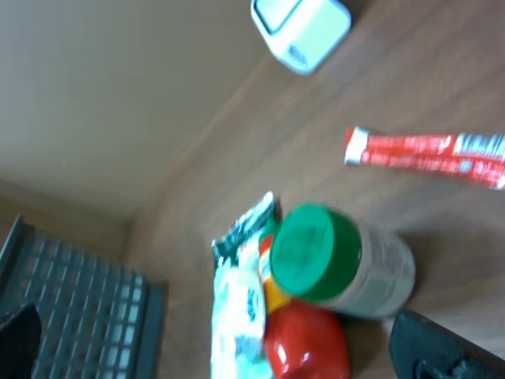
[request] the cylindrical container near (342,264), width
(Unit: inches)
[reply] ~2.3 inches
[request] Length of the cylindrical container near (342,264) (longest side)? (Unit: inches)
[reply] ~3.8 inches
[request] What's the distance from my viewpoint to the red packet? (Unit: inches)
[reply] ~9.2 inches
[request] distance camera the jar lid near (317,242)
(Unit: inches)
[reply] ~9.2 inches
